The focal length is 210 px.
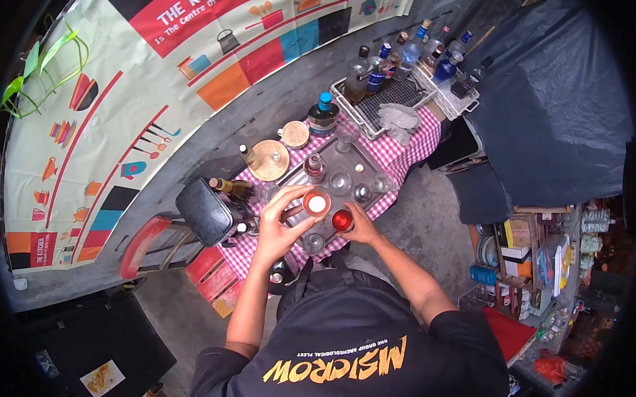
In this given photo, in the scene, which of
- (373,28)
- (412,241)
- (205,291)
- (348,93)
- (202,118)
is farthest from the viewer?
(412,241)

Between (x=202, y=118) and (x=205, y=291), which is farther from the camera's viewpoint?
(x=205, y=291)

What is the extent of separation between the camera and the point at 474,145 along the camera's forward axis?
41.05 inches

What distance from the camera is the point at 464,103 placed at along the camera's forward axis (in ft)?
2.662

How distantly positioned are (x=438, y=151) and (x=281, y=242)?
1.497 meters

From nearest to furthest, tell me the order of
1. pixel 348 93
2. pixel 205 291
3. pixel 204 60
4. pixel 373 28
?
pixel 204 60, pixel 373 28, pixel 348 93, pixel 205 291

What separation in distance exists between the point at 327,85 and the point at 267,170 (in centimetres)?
38.9

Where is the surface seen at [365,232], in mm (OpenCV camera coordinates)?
(148, 107, 647)

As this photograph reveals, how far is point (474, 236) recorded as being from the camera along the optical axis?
1561 millimetres

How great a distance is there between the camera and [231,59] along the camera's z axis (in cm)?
33.7

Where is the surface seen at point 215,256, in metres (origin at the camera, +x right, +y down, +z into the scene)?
(-0.566, 0.326, 1.047)

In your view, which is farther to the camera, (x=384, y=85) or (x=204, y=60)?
(x=384, y=85)

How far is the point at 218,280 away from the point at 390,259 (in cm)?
96.7

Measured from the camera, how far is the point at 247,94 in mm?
481

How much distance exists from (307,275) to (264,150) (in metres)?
0.487

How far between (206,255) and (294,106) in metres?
0.925

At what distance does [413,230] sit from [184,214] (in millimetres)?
1542

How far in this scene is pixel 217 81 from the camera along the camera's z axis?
0.366 meters

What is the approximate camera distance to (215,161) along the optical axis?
67.0cm

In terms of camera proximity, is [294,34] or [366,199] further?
[366,199]

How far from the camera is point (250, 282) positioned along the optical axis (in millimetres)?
371

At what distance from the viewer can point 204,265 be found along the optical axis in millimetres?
1050

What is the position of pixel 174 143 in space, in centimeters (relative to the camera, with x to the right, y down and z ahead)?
(-35.7, -13.4, 42.5)
